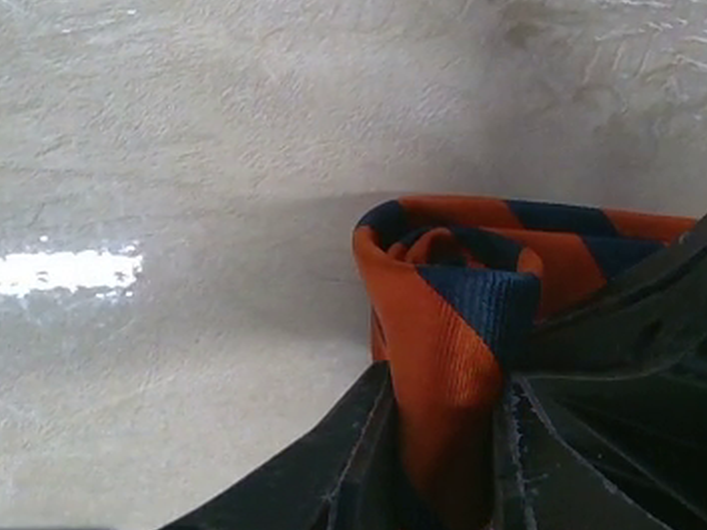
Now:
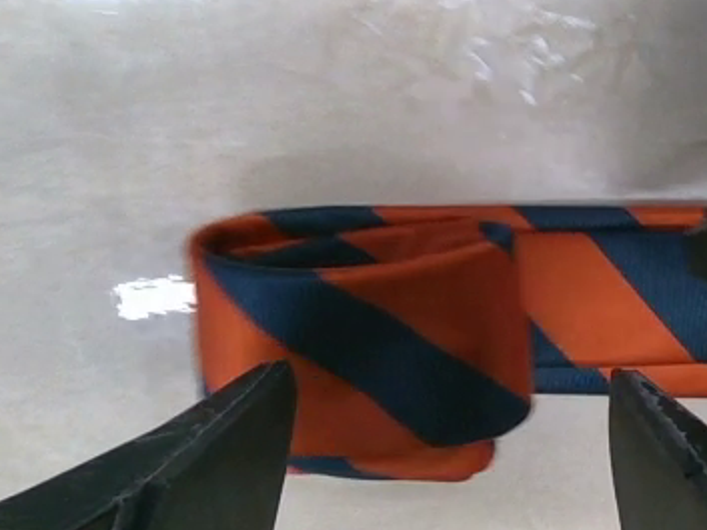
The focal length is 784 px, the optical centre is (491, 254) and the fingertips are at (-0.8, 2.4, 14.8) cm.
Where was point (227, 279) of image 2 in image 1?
[436, 272]
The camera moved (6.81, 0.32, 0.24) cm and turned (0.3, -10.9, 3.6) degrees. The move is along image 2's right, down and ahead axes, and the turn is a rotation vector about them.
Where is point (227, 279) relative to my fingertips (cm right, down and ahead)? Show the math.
Match in image 1: (436, 272)
Lens distortion: small
With the camera's turn undone = (436, 272) rotated by (-0.3, 10.9, -3.6) degrees = (587, 275)
Shift in x = 587 − 227 = 360 px
Pixels from centre = 587 − 491 = 96 px
Depth = (focal length × move right − pixels from centre × move ahead) / shift = (784 × 6.81 − 96 × 0.24) / 360 = (5339.04 − 23.04) / 360 = 5316 / 360 = 14.8 cm
Right of the camera = (x − centre x) × depth / focal length = (227 − 491) × 14.8 / 784 = -5.0 cm
Down from the camera = (y − centre y) × depth / focal length = (279 − 254) × 14.8 / 784 = 0.5 cm
Offset = (right, down, depth) − fingertips = (-5.0, 0.5, 14.8) − (-0.8, 2.4, 14.8) = (-4.2, -1.9, 0.0) cm
Is that point where the fingertips would close? maybe
